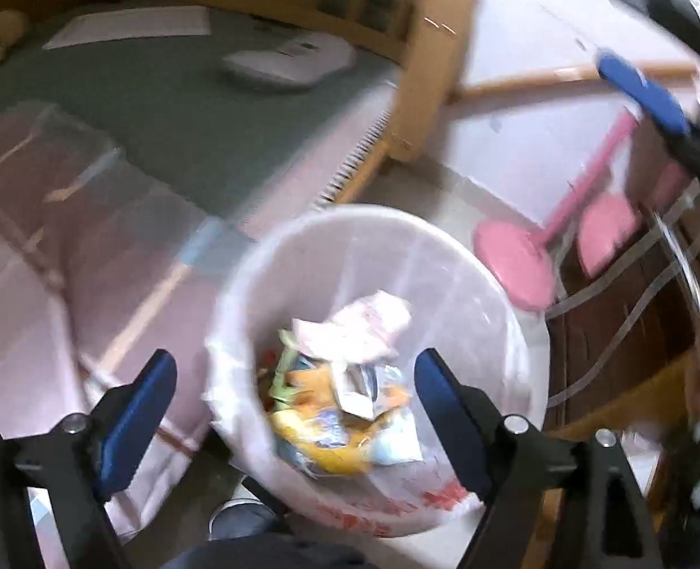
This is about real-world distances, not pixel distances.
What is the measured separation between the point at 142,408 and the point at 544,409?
3.367 feet

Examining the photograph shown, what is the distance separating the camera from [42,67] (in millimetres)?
457

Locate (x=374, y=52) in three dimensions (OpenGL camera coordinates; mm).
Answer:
(107, 745, -958)

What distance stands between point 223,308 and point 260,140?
34.6 cm

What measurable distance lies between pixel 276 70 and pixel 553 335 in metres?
1.069

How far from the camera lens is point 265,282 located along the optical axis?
0.268 meters

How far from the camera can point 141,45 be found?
61.2 cm

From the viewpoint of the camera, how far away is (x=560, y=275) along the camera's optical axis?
1.153m

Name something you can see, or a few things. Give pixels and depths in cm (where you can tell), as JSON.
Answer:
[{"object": "clear bag", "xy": [451, 248]}, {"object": "pink fan", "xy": [519, 260], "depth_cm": 108.9}]

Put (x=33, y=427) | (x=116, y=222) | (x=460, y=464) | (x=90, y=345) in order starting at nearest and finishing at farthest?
(x=460, y=464) < (x=33, y=427) < (x=90, y=345) < (x=116, y=222)

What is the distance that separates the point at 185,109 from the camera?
1.574 ft

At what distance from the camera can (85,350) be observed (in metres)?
0.232

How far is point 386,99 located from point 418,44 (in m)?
0.241

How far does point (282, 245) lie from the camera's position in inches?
11.04

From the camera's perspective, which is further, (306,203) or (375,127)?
(375,127)

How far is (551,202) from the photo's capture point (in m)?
1.169

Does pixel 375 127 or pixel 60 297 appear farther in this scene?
pixel 375 127

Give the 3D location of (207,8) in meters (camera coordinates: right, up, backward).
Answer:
(-0.488, 1.034, -0.922)
